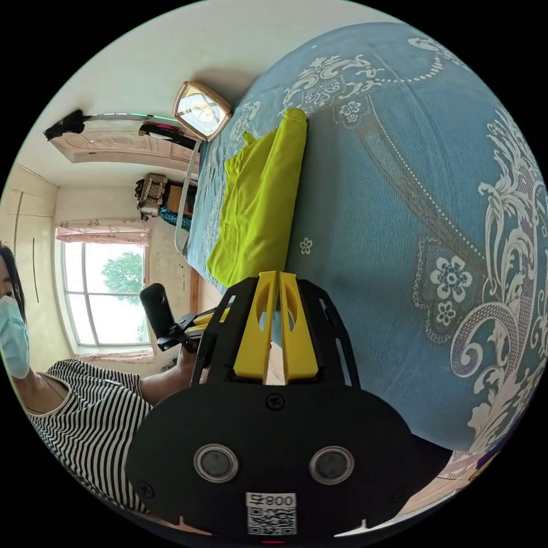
### What's the camera depth reading for pixel (142,233)?
Options: 1.300 metres | 2.538 metres
2.538 metres

### What's the camera depth reading for pixel (216,265)?
Options: 0.469 metres | 0.975 metres | 2.029 metres
0.469 metres

### is the camera less than 0.4 metres away from pixel (356,295)
Options: Yes | No
Yes

